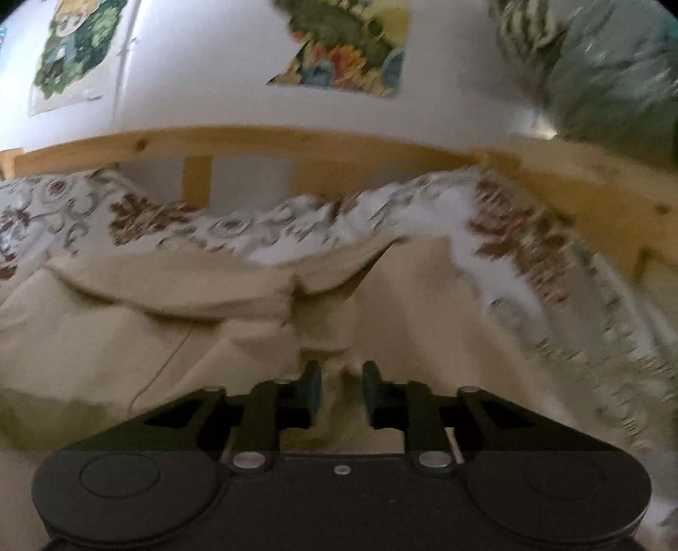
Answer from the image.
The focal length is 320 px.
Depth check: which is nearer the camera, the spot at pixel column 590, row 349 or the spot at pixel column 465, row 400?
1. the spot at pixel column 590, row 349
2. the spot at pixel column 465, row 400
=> 2. the spot at pixel column 465, row 400
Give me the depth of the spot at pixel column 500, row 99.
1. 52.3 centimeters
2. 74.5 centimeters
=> 1. 52.3 centimeters
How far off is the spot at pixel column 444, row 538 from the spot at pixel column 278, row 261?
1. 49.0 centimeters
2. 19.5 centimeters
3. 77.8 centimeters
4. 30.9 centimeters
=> 4. 30.9 centimeters
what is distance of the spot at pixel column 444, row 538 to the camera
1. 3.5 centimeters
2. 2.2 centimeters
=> 1. 3.5 centimeters
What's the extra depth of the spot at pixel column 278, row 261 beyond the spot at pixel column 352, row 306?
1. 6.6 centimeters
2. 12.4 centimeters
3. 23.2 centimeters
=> 1. 6.6 centimeters
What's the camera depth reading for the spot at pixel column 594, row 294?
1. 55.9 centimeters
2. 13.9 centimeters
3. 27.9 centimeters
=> 3. 27.9 centimeters
